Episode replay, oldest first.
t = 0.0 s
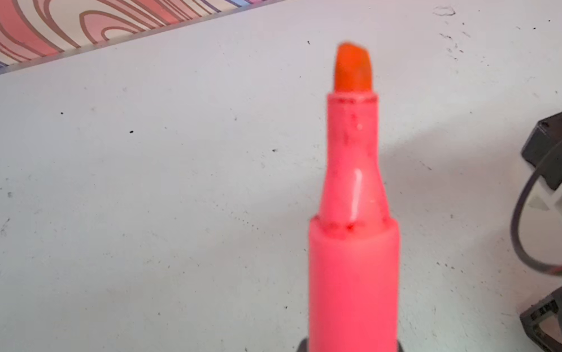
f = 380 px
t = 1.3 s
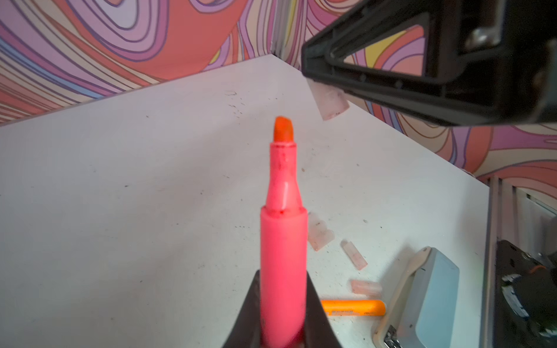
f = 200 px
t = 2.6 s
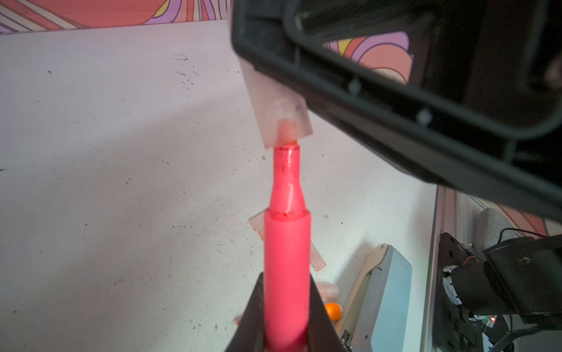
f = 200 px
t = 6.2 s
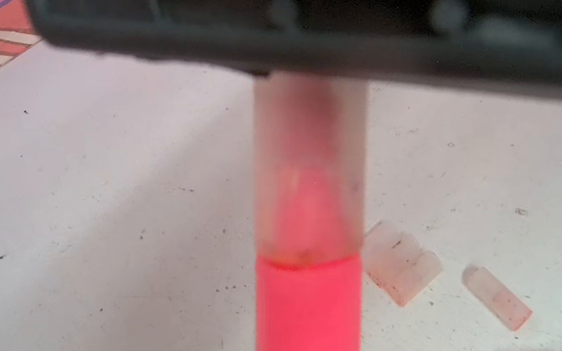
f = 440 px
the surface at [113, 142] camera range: 40.3 centimetres
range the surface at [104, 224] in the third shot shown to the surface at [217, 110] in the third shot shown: 22.7 centimetres
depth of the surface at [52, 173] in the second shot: 28.8 centimetres
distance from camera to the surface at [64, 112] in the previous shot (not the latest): 25.6 centimetres
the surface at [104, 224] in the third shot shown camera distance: 20.6 centimetres
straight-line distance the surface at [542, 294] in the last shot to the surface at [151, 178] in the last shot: 29.3 centimetres
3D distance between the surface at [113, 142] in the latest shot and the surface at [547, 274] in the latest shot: 35.3 centimetres
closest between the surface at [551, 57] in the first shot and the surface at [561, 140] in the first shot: the surface at [561, 140] in the first shot
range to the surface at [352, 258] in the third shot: 28.7 centimetres
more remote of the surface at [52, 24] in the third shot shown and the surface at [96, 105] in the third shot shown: the surface at [52, 24] in the third shot shown
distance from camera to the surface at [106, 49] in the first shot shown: 47.2 centimetres
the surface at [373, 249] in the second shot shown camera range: 30.6 centimetres
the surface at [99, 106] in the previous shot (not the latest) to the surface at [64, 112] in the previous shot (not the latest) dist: 3.6 centimetres
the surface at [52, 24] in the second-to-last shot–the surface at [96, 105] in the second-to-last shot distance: 21.8 centimetres
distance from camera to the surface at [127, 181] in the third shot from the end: 30.1 centimetres
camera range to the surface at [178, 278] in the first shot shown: 31.0 centimetres
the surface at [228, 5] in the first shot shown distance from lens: 52.7 centimetres
